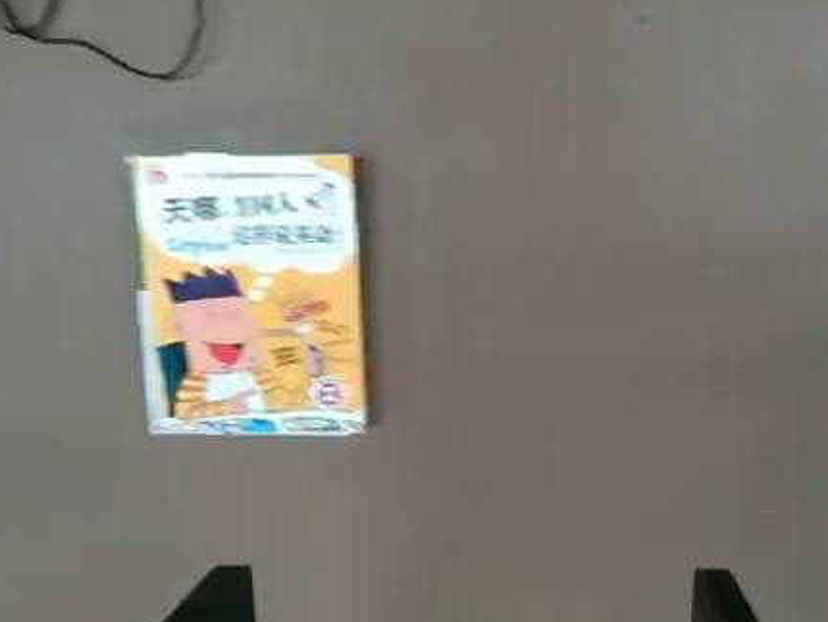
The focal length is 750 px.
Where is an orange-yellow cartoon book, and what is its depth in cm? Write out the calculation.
Location: (251, 324)
Endpoints: (242, 156), (254, 433)
Apparent size = sqrt((254 - 242)**2 + (433 - 156)**2) = 277 px
True size ~ 23.5 cm
Distance = focal length * true size / apparent size = 750 * 23.5 / 277 = 63.6 cm
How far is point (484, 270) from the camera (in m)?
0.650
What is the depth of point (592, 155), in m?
0.635
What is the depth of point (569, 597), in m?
0.714
